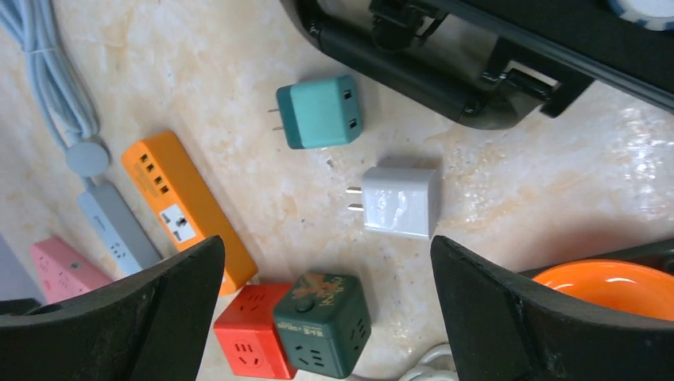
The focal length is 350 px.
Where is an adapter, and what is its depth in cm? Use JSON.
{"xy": [157, 163], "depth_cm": 28.9}
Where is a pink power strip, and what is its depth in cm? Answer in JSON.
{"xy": [71, 277], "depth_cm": 48.0}
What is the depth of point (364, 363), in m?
0.322
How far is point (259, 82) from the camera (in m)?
0.248
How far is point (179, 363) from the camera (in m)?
0.104
